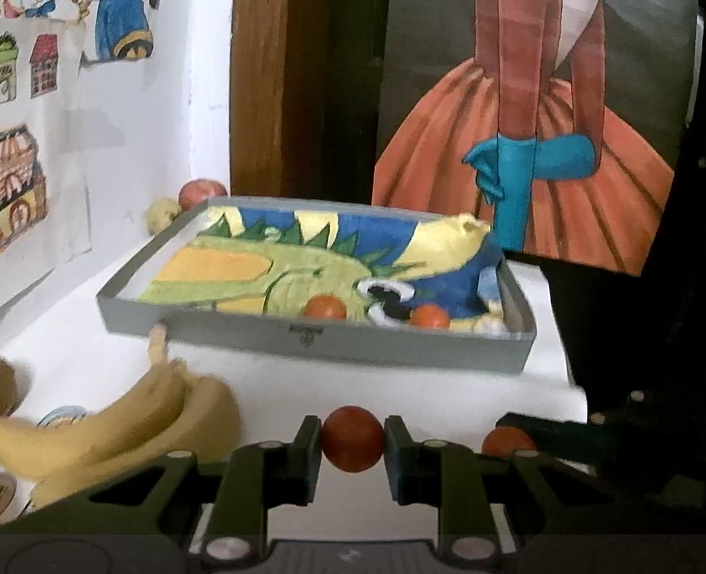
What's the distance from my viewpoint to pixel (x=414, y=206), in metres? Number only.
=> 0.781
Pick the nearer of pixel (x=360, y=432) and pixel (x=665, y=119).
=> pixel (x=360, y=432)
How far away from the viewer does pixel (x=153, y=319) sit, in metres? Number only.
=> 0.303
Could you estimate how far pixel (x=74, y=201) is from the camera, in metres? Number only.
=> 0.361
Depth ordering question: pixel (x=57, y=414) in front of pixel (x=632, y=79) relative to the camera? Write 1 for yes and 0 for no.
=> 1
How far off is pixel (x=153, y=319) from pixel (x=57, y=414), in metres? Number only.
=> 0.108
